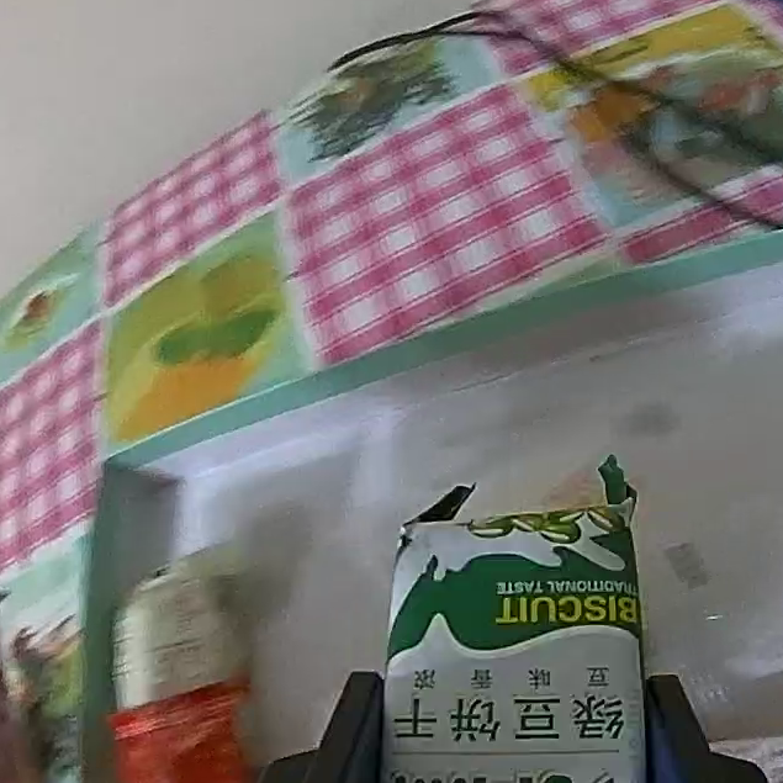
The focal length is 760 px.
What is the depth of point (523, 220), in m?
0.282
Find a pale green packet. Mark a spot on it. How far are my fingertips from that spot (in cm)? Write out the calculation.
Where the fingertips would meet: at (510, 701), depth ≈ 12.9 cm
Pale green packet: at (514, 751), depth ≈ 10.2 cm
Forward = object depth - fingertip depth = 10.2 - 12.9 = -2.7 cm
Right of the fingertips ≈ 0.0 cm
Down from the fingertips ≈ 0.0 cm
Distance = √(forward² + right² + down²) = √((-2.7)² + 0.0² + 0.0²) = 2.7 cm
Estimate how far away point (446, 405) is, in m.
0.261
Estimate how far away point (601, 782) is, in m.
0.098
